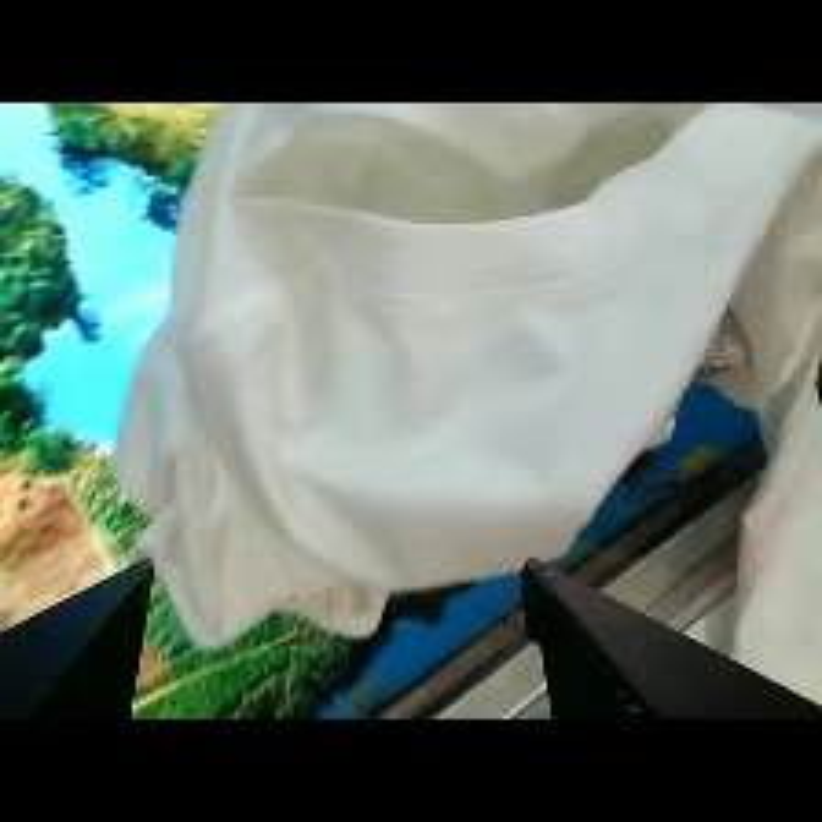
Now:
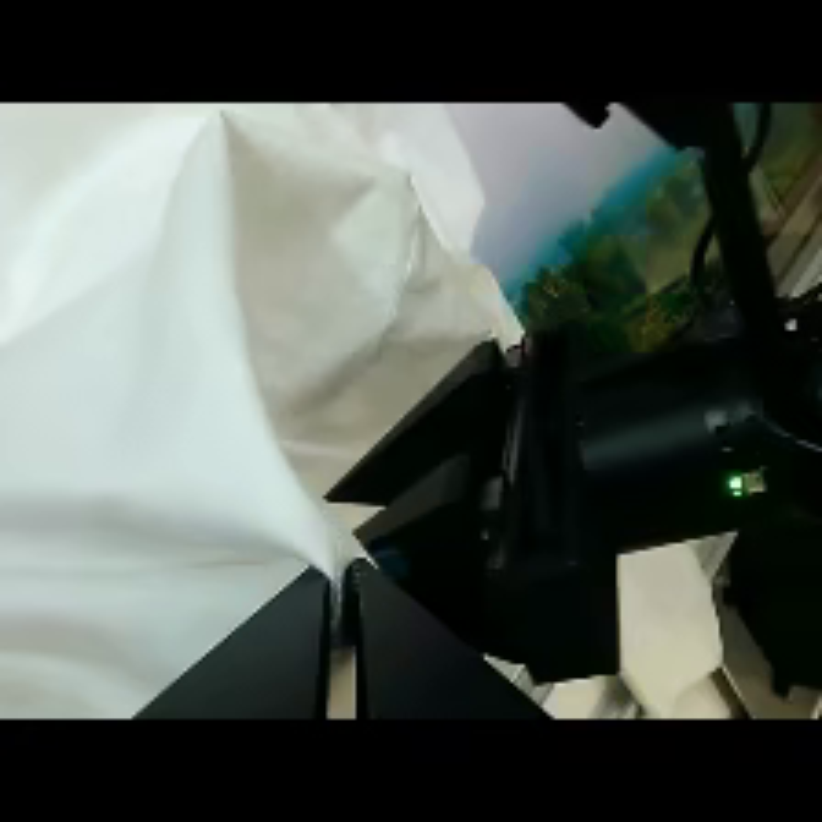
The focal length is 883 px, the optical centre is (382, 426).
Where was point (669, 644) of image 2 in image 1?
[809, 627]
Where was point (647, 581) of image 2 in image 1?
[810, 550]
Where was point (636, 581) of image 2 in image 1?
[798, 545]
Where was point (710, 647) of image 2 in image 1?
out of view
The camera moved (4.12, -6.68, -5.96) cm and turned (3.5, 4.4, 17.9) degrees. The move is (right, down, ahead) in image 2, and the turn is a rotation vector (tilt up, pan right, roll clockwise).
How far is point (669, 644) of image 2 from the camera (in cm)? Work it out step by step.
In image 1: (809, 627)
Lens distortion: small
Without the rotation = (809, 627) rotated by (-3.5, -4.4, -17.9) degrees = (781, 547)
Shift in x = 781 - 669 = 112 px
Pixels from centre = 781 - 382 = 399 px
Depth = (focal length · move right - pixels from centre · move ahead) / shift = (883 · 4.12 - 399 · (-5.96)) / 112 = (3637.96 - (-2378.04)) / 112 = 6016 / 112 = 53.7 cm
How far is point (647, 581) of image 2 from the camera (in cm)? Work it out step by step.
In image 1: (810, 550)
Lens distortion: small
Without the rotation = (810, 550) rotated by (-3.5, -4.4, -17.9) degrees = (757, 475)
Shift in x = 757 - 647 = 110 px
Pixels from centre = 757 - 382 = 375 px
Depth = (focal length · move right - pixels from centre · move ahead) / shift = (883 · 4.12 - 375 · (-5.96)) / 110 = (3637.96 - (-2235)) / 110 = 5872.96 / 110 = 53.4 cm
